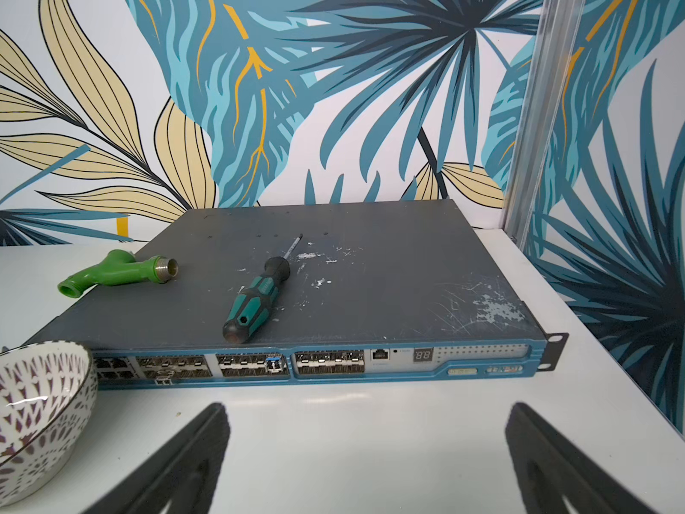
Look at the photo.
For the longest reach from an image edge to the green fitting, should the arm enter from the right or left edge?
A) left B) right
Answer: B)
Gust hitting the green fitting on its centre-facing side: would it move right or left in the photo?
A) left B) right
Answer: A)
